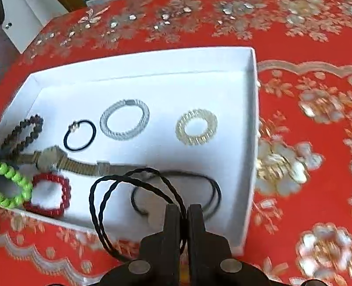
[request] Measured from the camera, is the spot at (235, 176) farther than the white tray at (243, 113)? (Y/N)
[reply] N
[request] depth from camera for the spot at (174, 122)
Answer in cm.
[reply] 28.4 centimetres
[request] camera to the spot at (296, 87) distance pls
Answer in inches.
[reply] 10.6 inches
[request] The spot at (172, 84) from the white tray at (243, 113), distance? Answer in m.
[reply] 0.095 metres
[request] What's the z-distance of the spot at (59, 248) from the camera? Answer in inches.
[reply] 9.5 inches
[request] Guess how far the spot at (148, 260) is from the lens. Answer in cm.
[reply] 8.5 centimetres
